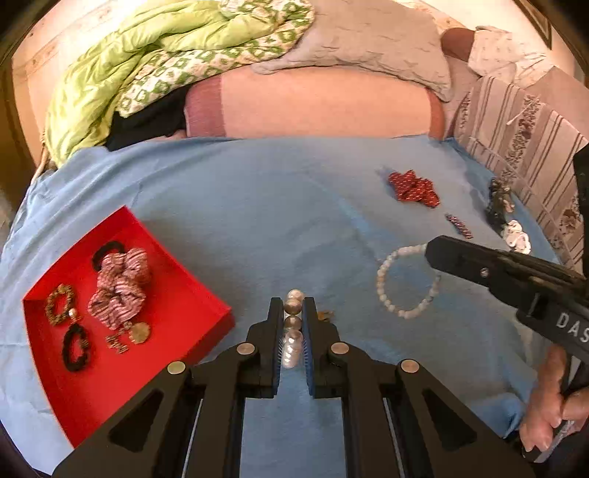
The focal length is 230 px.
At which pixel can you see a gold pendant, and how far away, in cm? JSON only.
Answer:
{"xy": [140, 332], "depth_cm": 18.2}

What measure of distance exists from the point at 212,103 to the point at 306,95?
229 mm

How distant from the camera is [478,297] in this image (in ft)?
0.764

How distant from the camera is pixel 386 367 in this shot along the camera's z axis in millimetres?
71

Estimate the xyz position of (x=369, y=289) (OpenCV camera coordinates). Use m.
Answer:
(0.087, 0.050, 0.243)

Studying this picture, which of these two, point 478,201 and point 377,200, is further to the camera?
point 478,201

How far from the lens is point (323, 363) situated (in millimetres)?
75

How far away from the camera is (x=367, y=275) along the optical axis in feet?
0.842

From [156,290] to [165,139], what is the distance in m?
0.438

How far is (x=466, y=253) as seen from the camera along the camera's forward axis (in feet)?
0.310

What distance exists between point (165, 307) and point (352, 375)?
8.39 inches

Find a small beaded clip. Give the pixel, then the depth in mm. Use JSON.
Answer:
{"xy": [458, 225], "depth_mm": 322}

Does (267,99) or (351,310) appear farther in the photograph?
(267,99)

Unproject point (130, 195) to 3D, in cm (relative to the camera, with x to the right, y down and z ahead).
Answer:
(-29.0, -9.0, 32.2)

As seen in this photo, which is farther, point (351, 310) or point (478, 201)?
point (478, 201)

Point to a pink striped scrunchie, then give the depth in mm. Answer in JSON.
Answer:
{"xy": [122, 290], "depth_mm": 182}

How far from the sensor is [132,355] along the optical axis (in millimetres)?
166

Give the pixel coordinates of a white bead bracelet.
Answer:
(383, 276)

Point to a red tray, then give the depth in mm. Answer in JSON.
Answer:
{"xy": [169, 306], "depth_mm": 210}

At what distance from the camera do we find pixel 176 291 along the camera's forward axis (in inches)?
8.79

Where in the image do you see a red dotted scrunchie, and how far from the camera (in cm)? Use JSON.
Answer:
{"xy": [413, 189], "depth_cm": 33.7}

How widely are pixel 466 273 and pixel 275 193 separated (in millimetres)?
295

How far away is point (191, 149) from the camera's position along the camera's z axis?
0.435 m
